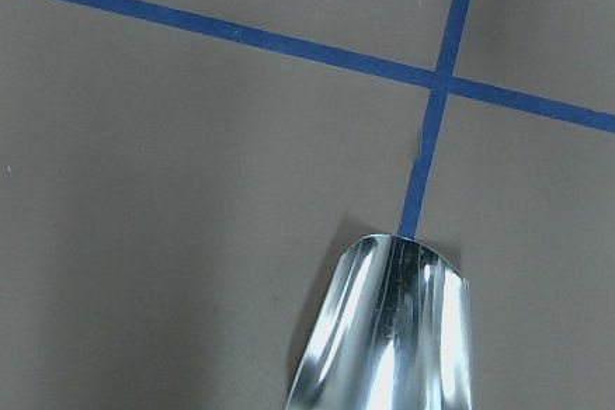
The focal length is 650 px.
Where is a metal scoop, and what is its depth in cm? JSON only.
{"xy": [382, 384], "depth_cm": 33.1}
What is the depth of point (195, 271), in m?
0.354
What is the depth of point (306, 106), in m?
0.360
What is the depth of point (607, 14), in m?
0.369
